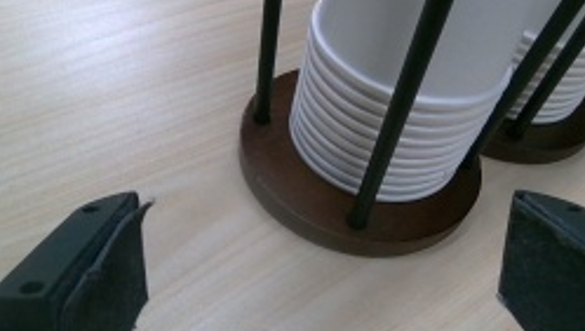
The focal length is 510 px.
- From the camera's point of view, how much farther is the point at (59, 156) than the point at (518, 294)?
- approx. 11.3 centimetres
- Say how far the point at (66, 186) is from the point at (59, 156).
- approx. 1.7 centimetres
- From the camera, how far is the point at (5, 88)?
- approx. 23.0 centimetres
- At what distance from the camera does the point at (412, 8) appear?
- approx. 15.3 centimetres
- please estimate depth for the point at (66, 186)
- approx. 19.9 centimetres
- How much distance separates the camera from the point at (167, 66)?
- approx. 25.9 centimetres
